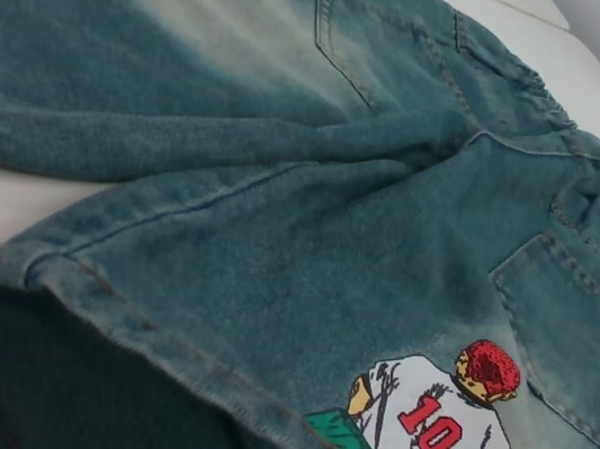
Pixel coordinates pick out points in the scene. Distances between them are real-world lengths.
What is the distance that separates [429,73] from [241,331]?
30.1cm

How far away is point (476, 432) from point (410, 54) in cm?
28.2

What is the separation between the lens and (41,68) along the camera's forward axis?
0.28 meters

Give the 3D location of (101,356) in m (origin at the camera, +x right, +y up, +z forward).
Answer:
(-0.054, -0.036, 0.221)

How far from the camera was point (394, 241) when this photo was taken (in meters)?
0.34

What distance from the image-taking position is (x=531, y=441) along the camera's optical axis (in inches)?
12.42

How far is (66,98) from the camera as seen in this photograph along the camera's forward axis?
0.28 m

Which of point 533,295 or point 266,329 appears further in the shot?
point 533,295

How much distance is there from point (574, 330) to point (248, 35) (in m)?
0.23

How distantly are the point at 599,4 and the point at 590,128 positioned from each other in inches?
12.46

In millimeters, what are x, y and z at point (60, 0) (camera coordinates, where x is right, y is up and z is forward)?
(-92, 86, 310)

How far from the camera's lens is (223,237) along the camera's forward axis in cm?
27.9

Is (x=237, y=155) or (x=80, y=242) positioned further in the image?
(x=237, y=155)

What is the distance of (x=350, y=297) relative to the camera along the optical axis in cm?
31.0

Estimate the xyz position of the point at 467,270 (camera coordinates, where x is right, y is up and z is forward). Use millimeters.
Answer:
(77, -21, 369)

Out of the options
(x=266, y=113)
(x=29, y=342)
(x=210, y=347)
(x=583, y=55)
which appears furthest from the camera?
(x=583, y=55)

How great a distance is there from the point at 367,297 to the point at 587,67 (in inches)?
25.27

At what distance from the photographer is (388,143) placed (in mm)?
353

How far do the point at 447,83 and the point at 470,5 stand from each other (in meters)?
0.21

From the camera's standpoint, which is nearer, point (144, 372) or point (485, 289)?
point (144, 372)

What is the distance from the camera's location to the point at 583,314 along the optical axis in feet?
1.45

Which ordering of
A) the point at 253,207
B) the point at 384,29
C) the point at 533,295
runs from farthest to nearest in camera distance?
the point at 384,29 → the point at 533,295 → the point at 253,207

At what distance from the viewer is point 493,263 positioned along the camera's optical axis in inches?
16.16
